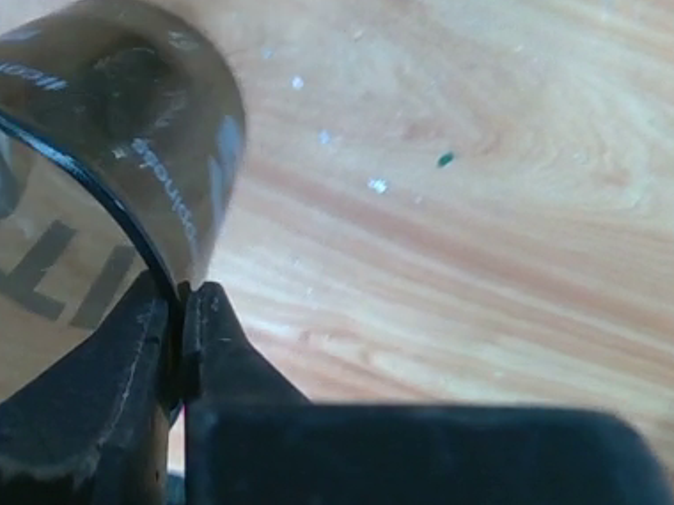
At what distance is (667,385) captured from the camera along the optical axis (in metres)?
0.323

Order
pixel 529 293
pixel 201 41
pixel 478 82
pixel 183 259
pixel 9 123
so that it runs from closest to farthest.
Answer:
1. pixel 9 123
2. pixel 183 259
3. pixel 201 41
4. pixel 478 82
5. pixel 529 293

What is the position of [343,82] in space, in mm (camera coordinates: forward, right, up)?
(259, 2, 58)

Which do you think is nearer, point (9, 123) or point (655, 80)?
point (9, 123)

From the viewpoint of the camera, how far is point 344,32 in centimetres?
25.3

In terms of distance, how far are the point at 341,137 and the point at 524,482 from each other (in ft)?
0.774

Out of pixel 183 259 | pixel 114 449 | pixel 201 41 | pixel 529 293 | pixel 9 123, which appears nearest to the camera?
pixel 114 449

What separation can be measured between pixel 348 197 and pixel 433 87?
48 mm

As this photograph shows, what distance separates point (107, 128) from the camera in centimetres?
13.1

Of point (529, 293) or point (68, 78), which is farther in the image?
point (529, 293)

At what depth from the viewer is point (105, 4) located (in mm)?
222

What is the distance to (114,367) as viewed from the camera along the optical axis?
93 millimetres

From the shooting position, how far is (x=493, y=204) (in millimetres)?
284

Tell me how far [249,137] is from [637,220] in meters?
0.144

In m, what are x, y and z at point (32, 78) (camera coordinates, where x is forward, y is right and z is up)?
(0.129, -0.055, 0.031)

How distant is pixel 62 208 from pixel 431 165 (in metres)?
0.142

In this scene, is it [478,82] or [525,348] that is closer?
[478,82]

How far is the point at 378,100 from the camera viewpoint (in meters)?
0.263

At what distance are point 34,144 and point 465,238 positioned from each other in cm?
19.7

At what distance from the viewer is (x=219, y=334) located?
0.108 m

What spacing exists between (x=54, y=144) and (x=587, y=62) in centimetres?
20.9

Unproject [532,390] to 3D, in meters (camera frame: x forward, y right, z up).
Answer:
(0.315, 0.074, -0.053)

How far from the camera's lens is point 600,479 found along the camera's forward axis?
0.036m
